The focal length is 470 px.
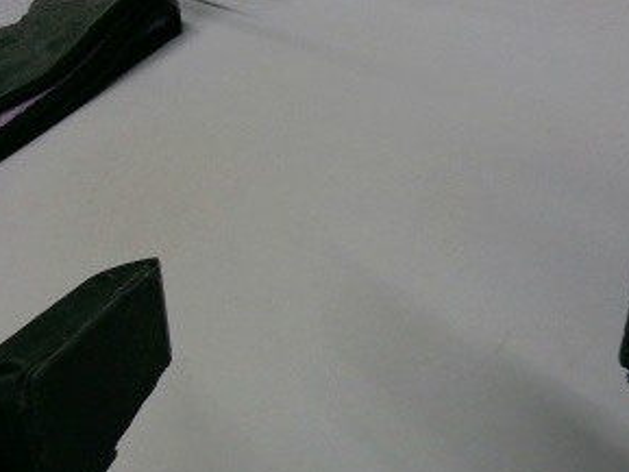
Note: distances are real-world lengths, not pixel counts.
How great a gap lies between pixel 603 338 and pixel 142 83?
0.291m

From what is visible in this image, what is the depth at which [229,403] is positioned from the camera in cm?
15.2

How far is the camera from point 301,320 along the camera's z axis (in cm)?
16.2

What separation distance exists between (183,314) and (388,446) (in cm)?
9.1

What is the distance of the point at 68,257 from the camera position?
221 millimetres

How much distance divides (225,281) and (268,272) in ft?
0.058

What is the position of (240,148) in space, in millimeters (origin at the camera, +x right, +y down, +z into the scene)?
(-35, -42, 234)

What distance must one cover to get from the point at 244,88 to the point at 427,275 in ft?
0.541

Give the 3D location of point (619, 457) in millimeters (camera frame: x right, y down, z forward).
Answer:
(75, 54, 109)

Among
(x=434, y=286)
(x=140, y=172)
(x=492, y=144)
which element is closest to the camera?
(x=434, y=286)

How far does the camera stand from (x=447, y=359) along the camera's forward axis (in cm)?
13.8

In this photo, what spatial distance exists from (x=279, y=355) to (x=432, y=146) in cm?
10.5

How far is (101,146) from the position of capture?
10.82 inches

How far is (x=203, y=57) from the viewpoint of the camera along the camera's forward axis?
306 millimetres

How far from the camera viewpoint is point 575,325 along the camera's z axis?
13.2 centimetres

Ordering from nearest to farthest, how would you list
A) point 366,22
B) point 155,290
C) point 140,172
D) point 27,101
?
point 155,290, point 140,172, point 366,22, point 27,101

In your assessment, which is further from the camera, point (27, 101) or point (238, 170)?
point (27, 101)

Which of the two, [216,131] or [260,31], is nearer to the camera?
[216,131]

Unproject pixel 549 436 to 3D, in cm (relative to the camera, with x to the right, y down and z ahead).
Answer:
(6.1, 5.2, 11.7)

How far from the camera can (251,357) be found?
0.524 ft

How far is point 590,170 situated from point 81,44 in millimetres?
297

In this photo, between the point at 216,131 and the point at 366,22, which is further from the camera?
the point at 366,22

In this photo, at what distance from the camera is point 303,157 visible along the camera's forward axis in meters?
0.216
